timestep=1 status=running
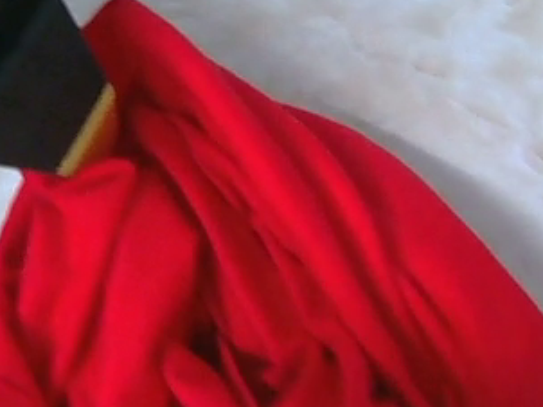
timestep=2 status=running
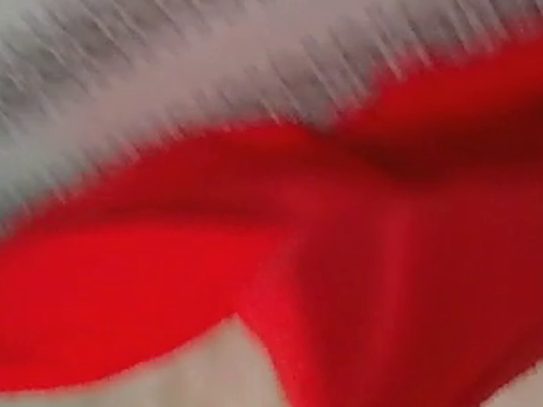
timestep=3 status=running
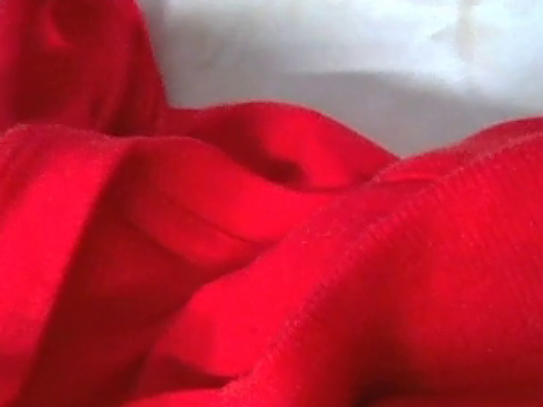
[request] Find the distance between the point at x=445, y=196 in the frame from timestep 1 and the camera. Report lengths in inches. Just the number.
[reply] 12.0
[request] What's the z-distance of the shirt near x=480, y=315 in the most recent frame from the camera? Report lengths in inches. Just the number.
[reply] 2.8
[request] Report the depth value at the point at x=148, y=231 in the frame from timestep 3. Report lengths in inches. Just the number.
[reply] 6.9
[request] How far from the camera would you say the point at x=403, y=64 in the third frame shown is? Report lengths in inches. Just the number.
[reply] 8.3
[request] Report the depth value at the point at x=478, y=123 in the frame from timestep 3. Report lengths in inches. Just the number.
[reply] 7.5
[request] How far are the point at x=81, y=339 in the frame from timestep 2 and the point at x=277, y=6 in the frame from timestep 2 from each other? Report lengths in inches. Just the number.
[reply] 11.1
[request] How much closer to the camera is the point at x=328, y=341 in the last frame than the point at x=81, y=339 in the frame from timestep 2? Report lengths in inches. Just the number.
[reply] 11.5
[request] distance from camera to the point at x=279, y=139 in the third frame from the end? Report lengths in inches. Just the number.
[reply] 9.4
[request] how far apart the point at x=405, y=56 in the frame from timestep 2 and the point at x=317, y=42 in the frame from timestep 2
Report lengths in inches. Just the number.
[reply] 2.7
